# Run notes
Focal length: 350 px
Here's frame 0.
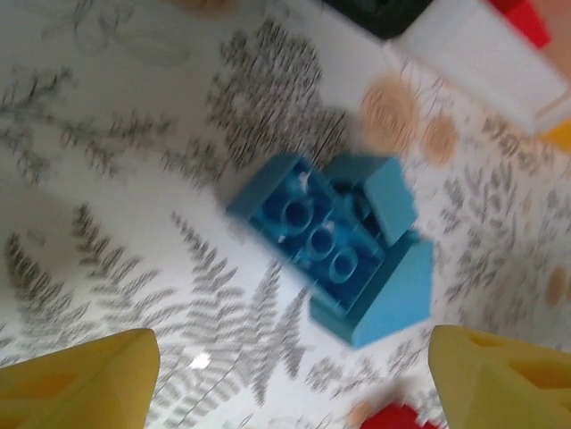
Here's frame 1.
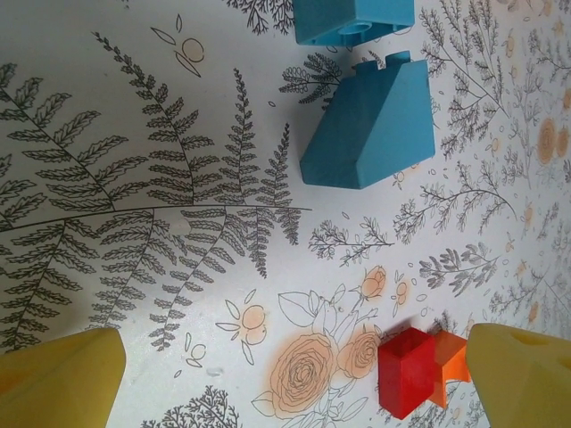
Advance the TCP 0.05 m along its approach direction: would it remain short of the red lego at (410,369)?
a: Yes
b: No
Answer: a
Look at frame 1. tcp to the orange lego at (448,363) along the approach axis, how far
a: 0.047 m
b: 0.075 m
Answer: b
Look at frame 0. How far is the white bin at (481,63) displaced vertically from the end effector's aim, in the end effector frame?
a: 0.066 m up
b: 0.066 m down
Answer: a
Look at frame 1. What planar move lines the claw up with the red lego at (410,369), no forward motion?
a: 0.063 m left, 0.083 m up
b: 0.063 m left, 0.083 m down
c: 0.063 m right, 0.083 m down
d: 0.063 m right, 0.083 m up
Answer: c
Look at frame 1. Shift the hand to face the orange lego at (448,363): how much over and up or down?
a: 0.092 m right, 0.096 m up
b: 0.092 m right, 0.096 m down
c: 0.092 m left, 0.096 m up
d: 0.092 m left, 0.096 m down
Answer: b
